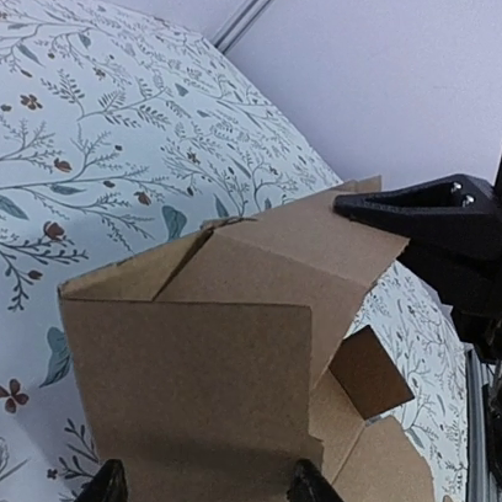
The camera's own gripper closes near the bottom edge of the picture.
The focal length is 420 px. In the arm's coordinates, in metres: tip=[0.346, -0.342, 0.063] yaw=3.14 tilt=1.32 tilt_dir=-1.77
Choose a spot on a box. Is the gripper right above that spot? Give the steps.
Box: pixel (218, 370)
Where the gripper would land: (173, 495)
Gap right in the picture ≈ -0.012 m (measured parallel to the ground, though from here the point appears right of the landing spot)
Gap up in the picture ≈ 0.019 m
Picture right, in the arm's axes = (cos(yaw), sin(yaw)) = (cos(3.14), sin(3.14)) = (-1.000, 0.002)
Picture up, in the arm's axes = (-sin(yaw), cos(yaw)) = (-0.002, -1.000)
Move = gap right * picture right + gap up * picture up = -0.012 * (-1.000, 0.002) + 0.019 * (-0.002, -1.000) = (0.012, -0.019) m
Target = tip + move = (0.346, -0.342) + (0.012, -0.019) = (0.358, -0.361) m
Distance to move = sqrt(0.012^2 + (-0.019)^2) = 0.022 m
Lined up (within 0.02 m)? 0.022 >= 0.02, so no
